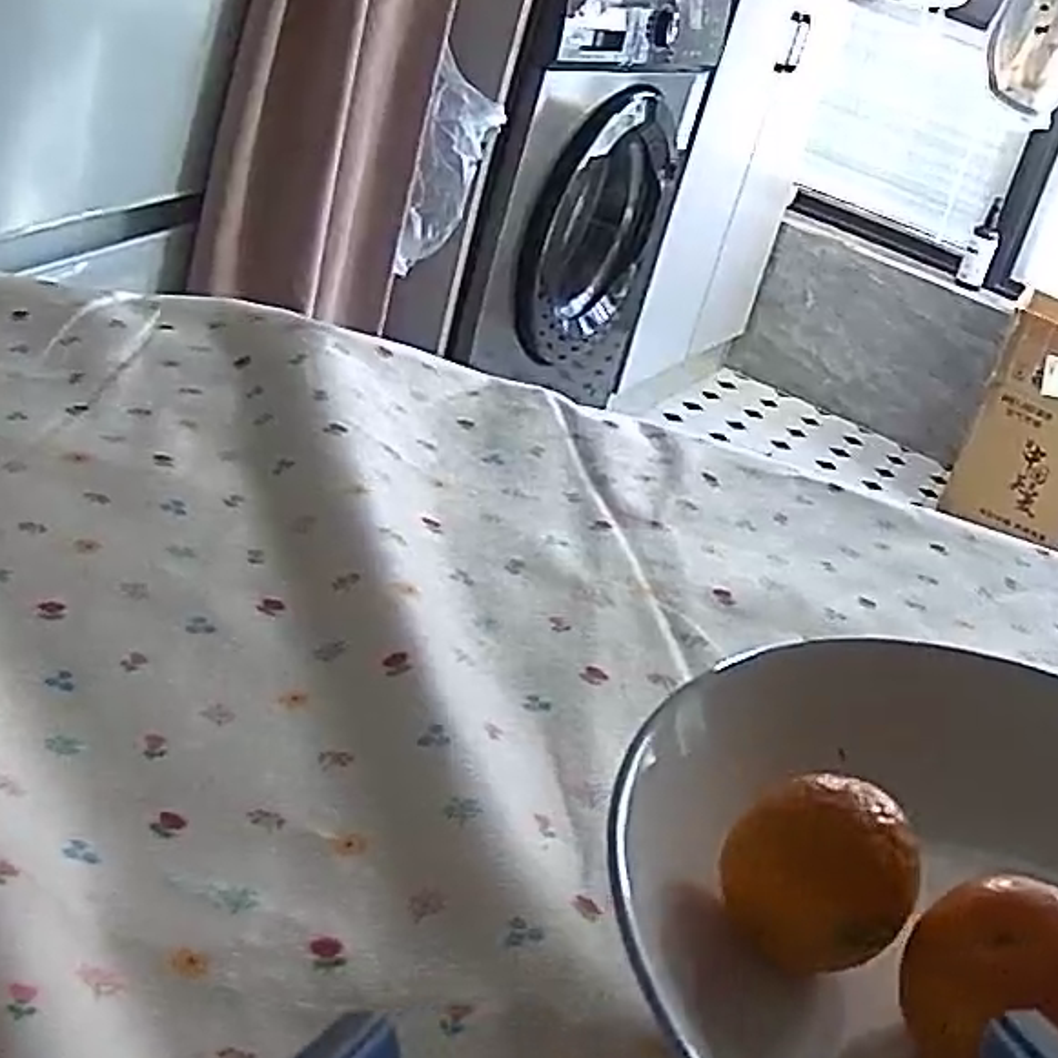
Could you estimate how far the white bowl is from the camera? 12.6 in
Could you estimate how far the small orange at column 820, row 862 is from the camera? 9.6 in
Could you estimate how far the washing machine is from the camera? 63.7 in
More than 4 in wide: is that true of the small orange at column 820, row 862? No
